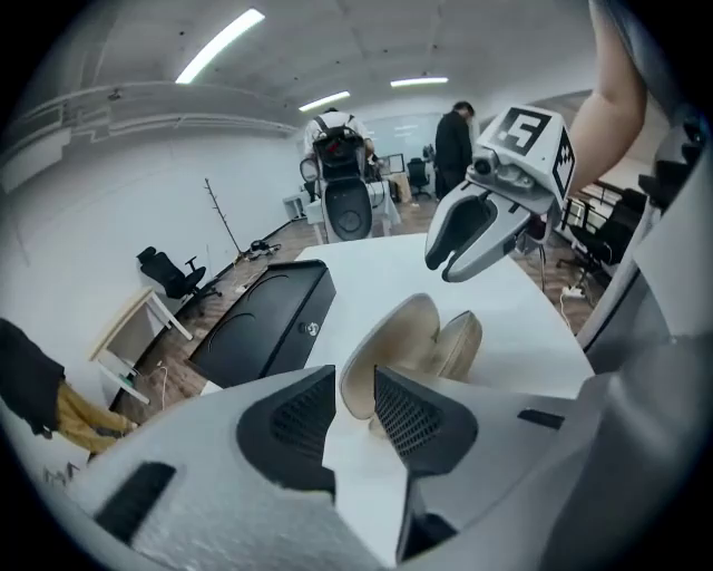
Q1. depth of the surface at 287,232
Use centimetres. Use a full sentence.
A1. The surface at 287,232 lies at roughly 388 centimetres from the camera.

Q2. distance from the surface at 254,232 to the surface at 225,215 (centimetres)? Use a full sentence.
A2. A string stretched from the surface at 254,232 to the surface at 225,215 would measure 79 centimetres.

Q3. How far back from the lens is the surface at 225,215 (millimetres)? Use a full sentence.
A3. The surface at 225,215 lies at roughly 2663 millimetres from the camera.

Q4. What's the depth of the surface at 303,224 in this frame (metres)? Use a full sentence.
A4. The surface at 303,224 has a depth from the camera of 4.16 metres.

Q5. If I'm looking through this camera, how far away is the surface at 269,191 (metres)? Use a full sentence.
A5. From where the picture was taken, the surface at 269,191 is about 3.74 metres away.

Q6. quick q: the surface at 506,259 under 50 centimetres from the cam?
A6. yes

